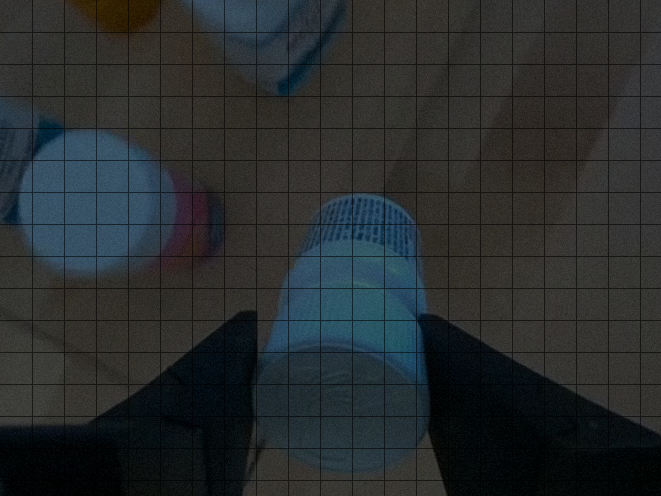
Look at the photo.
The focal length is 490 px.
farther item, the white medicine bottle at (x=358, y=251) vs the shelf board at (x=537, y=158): the shelf board
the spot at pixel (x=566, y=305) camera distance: 24.1 cm
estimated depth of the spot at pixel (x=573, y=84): 24.3 cm
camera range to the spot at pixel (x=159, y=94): 20.4 cm
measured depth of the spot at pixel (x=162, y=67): 20.4 cm
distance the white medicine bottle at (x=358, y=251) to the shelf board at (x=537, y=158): 16.5 cm
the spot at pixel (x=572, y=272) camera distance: 24.1 cm
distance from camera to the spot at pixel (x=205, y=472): 6.5 cm
